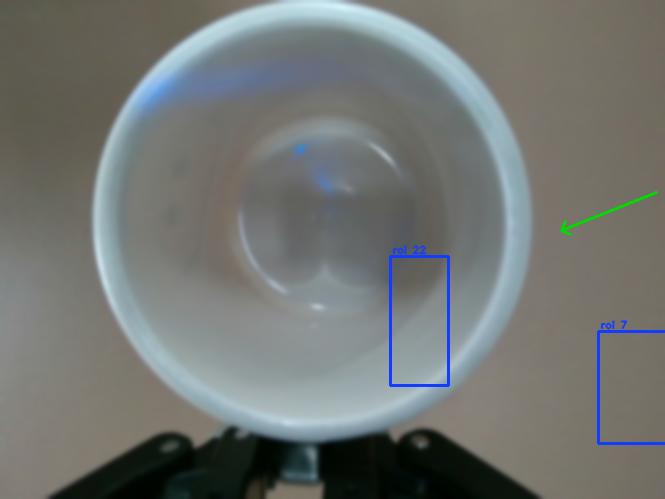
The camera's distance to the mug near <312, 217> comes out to 0.17 meters.
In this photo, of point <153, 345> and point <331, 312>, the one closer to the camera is point <153, 345>.
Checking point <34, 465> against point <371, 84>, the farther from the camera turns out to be point <34, 465>.
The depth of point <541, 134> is 0.17 meters.
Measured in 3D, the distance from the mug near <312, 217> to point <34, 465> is 0.19 meters.
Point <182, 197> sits 0.13 meters from the camera.
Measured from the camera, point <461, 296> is 0.11 meters away.
